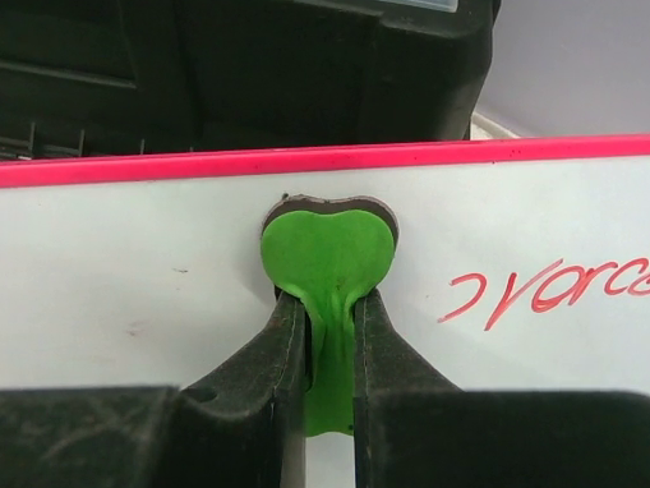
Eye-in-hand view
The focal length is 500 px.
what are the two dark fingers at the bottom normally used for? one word Gripping
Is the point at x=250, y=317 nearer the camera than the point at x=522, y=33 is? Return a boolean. true
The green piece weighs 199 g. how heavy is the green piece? The green piece weighs 199 g.
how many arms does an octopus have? Eight arms
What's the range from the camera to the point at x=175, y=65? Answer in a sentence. The distance from the camera to the point at x=175, y=65 is 21.9 cm.
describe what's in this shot Two dark gripper fingers are closed around a green piece with a rounded, notched top, over a white panel with a pink edge and red handwriting on the right.
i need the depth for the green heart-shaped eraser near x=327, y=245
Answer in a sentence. Along the camera's viewing axis, the green heart-shaped eraser near x=327, y=245 is 12.8 cm out.
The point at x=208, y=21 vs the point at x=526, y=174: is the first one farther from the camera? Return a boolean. true
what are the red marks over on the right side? They're handwriting in red, partly cut off by the edge of the photo.
